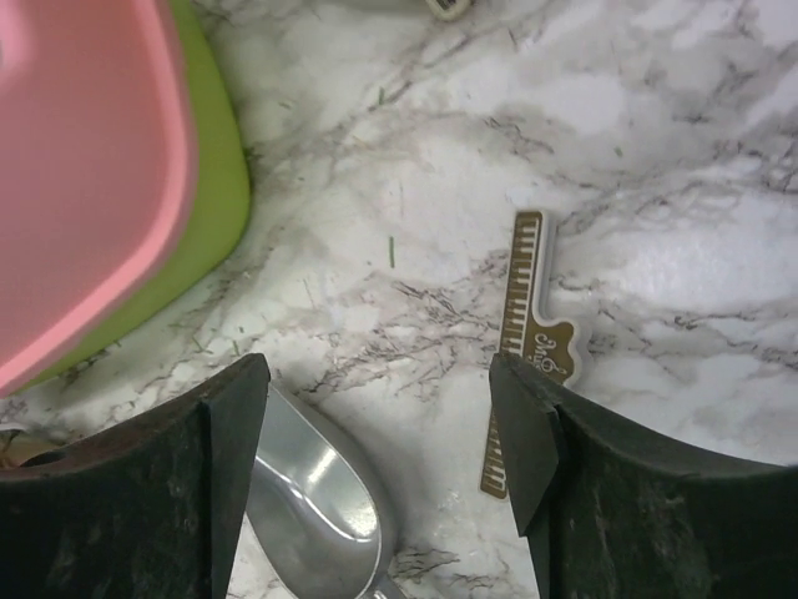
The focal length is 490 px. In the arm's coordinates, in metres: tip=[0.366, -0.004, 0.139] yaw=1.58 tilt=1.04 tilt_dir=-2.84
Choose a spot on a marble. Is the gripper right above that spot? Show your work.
Marble: pixel (639, 119)
Going straight down, the gripper lands at: (488, 353)
Offset right in the picture ≈ 0.078 m
Offset up in the picture ≈ 0.112 m
Picture right, in the arm's axes = (cos(yaw), sin(yaw)) = (cos(1.58), sin(1.58)) = (-0.009, 1.000)
Picture up, in the arm's axes = (-sin(yaw), cos(yaw)) = (-1.000, -0.009)
Move = offset right × picture right + offset up × picture up = 0.078 × (-0.009, 1.000) + 0.112 × (-1.000, -0.009) = (-0.113, 0.077) m
New position = tip + move = (0.366, -0.004) + (-0.113, 0.077) = (0.253, 0.073) m
Length of the move = √((-0.113)² + 0.077²) = 0.137 m
Lined up (within 0.02 m)? 0.137 ≥ 0.02, so no
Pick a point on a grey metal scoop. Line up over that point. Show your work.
Grey metal scoop: pixel (319, 511)
Going straight down, the gripper lands at: (488, 353)
Offset right in the picture ≈ -0.109 m
Offset up in the picture ≈ -0.097 m
Picture right, in the arm's axes = (cos(yaw), sin(yaw)) = (cos(1.58), sin(1.58)) = (-0.009, 1.000)
Picture up, in the arm's axes = (-sin(yaw), cos(yaw)) = (-1.000, -0.009)
Move = offset right × picture right + offset up × picture up = -0.109 × (-0.009, 1.000) + (-0.097) × (-1.000, -0.009) = (0.098, -0.108) m
New position = tip + move = (0.366, -0.004) + (0.098, -0.108) = (0.464, -0.112) m
Length of the move = √(0.098² + (-0.108)²) = 0.146 m
Lined up before moving (within 0.02 m)? 0.146 ≥ 0.02, so no
